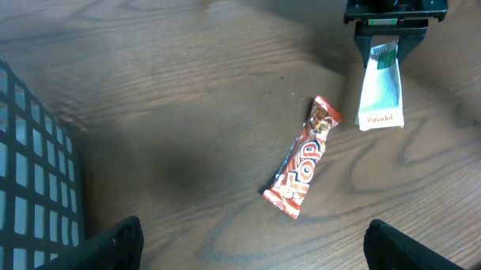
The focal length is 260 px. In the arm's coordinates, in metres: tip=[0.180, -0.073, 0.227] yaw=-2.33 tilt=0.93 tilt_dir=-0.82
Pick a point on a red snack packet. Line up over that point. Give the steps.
Red snack packet: pixel (285, 193)
Spot straight below the gripper: (237, 260)
Gap right in the image: about 0.062 m
Gap up in the image: about 0.082 m
Image right, in the arm's axes = (cos(yaw), sin(yaw)) = (cos(-2.33), sin(-2.33)) = (-0.688, -0.725)
Image up, in the arm's axes = (-sin(yaw), cos(yaw)) = (0.725, -0.688)
Move = gap right * image right + gap up * image up = 0.062 * (-0.688, -0.725) + 0.082 * (0.725, -0.688) = (0.017, -0.101) m
New position = tip + move = (0.180, -0.073) + (0.017, -0.101) = (0.197, -0.174) m
Distance to move = sqrt(0.017^2 + (-0.101)^2) = 0.102 m
Lined up before moving (within 0.02 m)? 0.102 >= 0.02, so no
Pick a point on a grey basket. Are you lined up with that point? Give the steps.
Grey basket: pixel (41, 204)
Spot straight below the gripper: (237, 260)
Gap right in the image: about -0.165 m
Gap up in the image: about 0.035 m
Image right, in the arm's axes = (cos(yaw), sin(yaw)) = (cos(-2.33), sin(-2.33)) = (-0.688, -0.725)
Image up, in the arm's axes = (-sin(yaw), cos(yaw)) = (0.725, -0.688)
Move = gap right * image right + gap up * image up = -0.165 * (-0.688, -0.725) + 0.035 * (0.725, -0.688) = (0.139, 0.096) m
New position = tip + move = (0.180, -0.073) + (0.139, 0.096) = (0.319, 0.023) m
Distance to move = sqrt(0.139^2 + 0.096^2) = 0.169 m
Lined up (within 0.02 m)? 0.169 >= 0.02, so no
